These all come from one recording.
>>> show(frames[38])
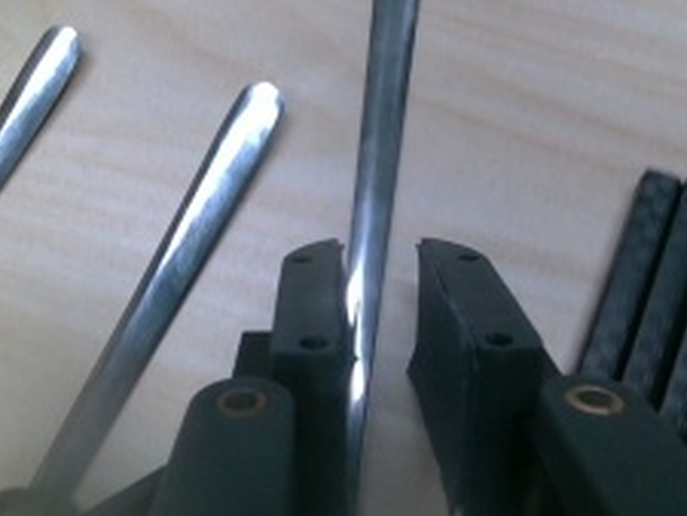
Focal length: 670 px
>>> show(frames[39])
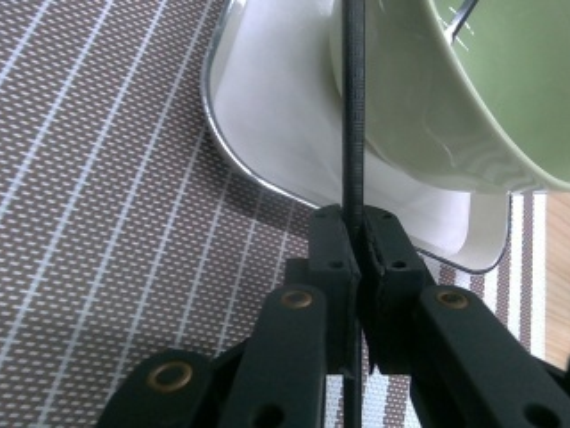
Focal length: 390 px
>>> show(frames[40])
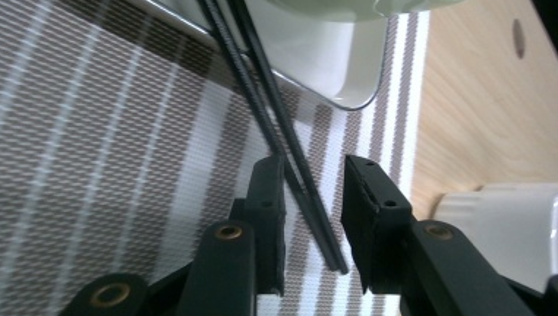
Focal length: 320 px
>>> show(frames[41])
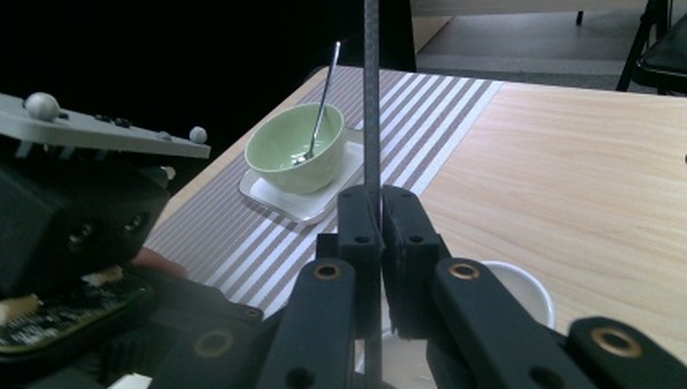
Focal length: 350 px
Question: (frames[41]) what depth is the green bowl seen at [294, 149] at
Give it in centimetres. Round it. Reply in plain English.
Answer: About 46 cm from the camera.

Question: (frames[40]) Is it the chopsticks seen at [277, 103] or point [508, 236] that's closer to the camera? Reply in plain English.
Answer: The chopsticks seen at [277, 103].

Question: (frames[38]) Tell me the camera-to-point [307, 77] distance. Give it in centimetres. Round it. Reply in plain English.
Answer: Maybe 13 cm.

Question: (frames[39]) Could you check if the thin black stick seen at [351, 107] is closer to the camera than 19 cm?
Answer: Yes

